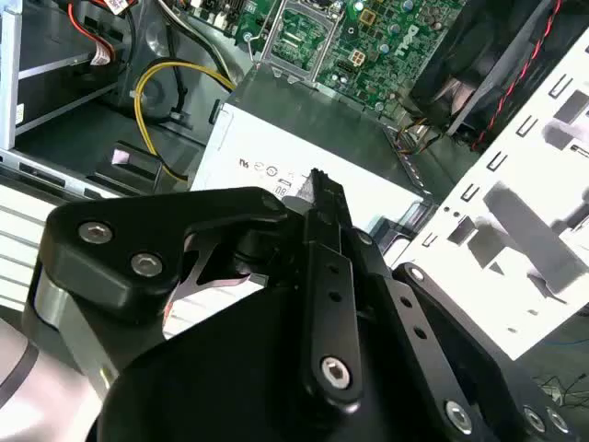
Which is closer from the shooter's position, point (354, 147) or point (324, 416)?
point (324, 416)

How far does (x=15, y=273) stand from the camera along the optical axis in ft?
0.860

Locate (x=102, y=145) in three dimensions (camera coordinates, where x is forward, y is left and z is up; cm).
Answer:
(28.2, 14.9, 5.7)

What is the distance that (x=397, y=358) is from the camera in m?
0.079

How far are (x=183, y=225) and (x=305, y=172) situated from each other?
13.8 centimetres

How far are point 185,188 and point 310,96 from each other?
0.129 meters

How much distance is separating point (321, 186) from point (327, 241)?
49 millimetres

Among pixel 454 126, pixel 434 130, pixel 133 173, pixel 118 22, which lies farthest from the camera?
pixel 118 22

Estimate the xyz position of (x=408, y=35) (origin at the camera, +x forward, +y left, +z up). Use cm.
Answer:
(30.4, -9.7, 15.3)

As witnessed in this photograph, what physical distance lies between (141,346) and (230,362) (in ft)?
0.059

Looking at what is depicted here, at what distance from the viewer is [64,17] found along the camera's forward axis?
11.76 inches

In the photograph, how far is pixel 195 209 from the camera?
9.8cm

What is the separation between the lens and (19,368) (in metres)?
0.392

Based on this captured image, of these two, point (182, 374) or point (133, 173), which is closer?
point (182, 374)

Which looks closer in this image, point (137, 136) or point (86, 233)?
point (86, 233)

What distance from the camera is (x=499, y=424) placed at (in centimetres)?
7.8

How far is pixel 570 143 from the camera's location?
1.098ft

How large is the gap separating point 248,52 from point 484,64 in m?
0.199

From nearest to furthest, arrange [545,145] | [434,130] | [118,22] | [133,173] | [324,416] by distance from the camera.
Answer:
[324,416], [133,173], [434,130], [118,22], [545,145]

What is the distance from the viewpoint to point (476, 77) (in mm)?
210

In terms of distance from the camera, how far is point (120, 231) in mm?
80

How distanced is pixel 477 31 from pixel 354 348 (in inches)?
8.83

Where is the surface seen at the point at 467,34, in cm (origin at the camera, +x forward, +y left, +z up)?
(23.0, -11.1, 11.7)
